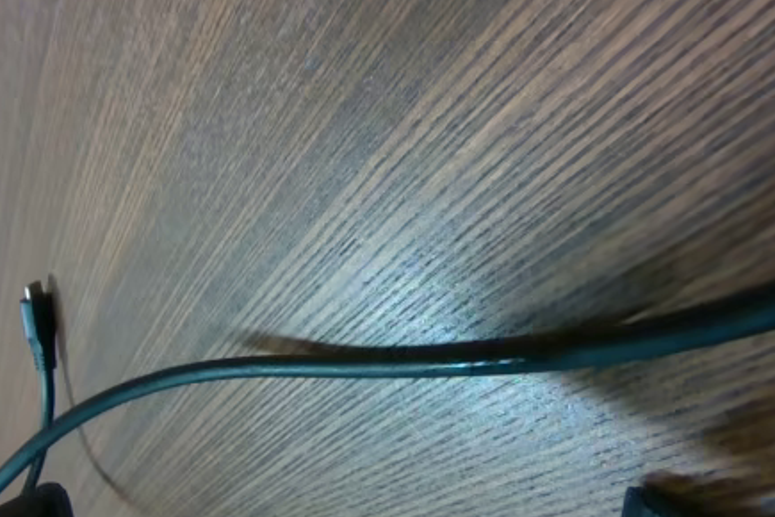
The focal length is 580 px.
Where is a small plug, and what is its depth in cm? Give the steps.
Position in the image: (38, 316)
Opposite edges: (32, 282), (47, 370)
Size in the image = √((47 - 32)² + (370 - 282)²) = 89 px
Actual size ≈ 4.6 cm
Distance from the camera = focal length × actual size / size in the image = 580 × 4.6 / 89 = 30.0 cm
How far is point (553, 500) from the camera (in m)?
0.11
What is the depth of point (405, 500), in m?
0.14
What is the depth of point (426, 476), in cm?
13.0
